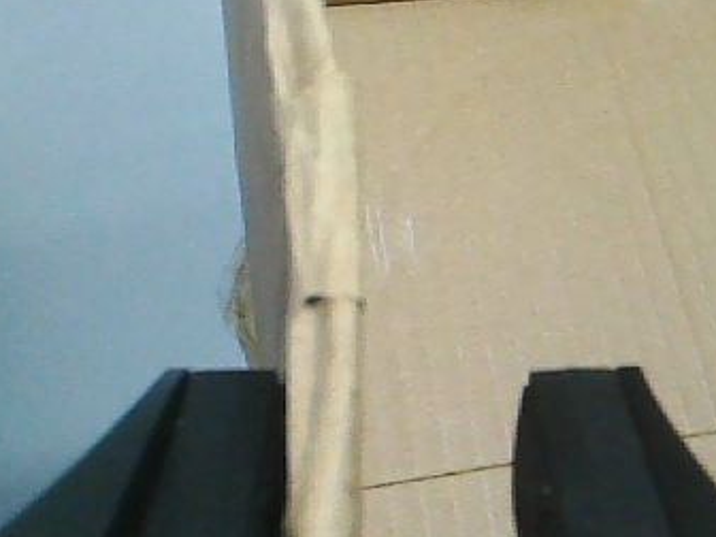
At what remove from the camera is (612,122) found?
32.9 centimetres

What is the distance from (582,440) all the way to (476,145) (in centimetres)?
23.5

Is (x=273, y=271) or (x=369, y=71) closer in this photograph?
(x=273, y=271)

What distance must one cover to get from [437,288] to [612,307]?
0.05 metres

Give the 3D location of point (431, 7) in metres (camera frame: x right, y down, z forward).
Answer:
(0.024, -0.086, 0.339)

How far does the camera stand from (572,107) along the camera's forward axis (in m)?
0.33

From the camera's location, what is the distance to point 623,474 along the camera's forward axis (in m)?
0.09

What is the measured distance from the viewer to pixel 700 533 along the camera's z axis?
8.6cm

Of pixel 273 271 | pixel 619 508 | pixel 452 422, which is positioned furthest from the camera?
pixel 452 422

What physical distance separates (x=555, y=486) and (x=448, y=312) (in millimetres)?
212

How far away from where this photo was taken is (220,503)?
0.09 m

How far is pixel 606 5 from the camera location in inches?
13.26

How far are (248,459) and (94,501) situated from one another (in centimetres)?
1.5

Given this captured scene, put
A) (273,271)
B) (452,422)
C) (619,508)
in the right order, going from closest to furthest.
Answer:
(619,508) → (273,271) → (452,422)

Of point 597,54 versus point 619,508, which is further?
point 597,54

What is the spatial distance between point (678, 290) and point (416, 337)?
78 millimetres

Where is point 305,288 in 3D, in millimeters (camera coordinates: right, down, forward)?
(-5, 2, 102)

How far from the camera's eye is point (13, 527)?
86 millimetres

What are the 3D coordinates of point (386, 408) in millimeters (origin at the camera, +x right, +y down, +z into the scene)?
(8, 38, 296)

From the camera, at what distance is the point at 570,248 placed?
311 mm

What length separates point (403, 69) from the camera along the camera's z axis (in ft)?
1.09

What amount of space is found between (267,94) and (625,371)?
47 millimetres

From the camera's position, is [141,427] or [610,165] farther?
[610,165]
